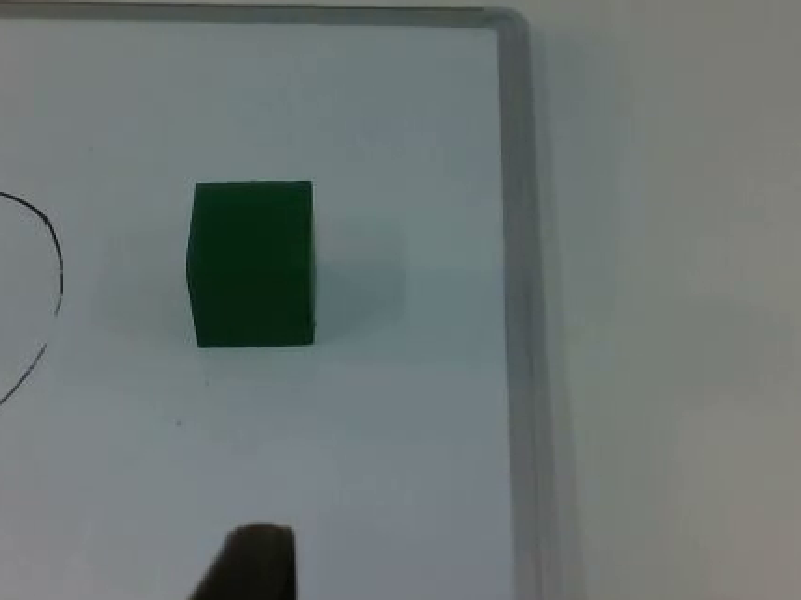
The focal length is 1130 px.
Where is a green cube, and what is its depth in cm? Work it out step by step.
Location: (248, 261)
Edges: (248, 183), (252, 345)
Span in the image = √((252 − 248)² + (345 − 183)²) = 162 px
Physical span ≈ 6.6 cm
Distance from the camera = focal length × physical span / span in the image = 1130 × 6.6 / 162 = 46.0 cm
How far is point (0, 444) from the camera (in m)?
0.45
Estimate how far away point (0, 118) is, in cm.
57.6
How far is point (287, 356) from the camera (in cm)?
46.7
